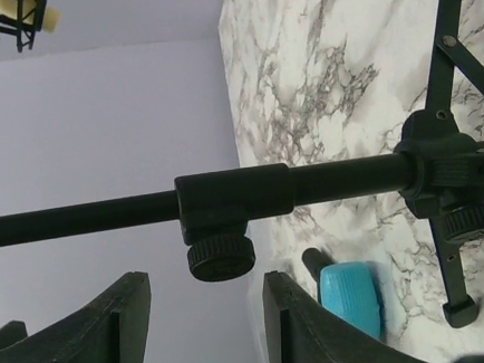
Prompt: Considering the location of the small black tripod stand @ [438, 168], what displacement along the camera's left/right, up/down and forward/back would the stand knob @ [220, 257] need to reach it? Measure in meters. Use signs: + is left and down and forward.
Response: [-0.077, -0.030, 0.015]

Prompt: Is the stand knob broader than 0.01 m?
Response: Yes

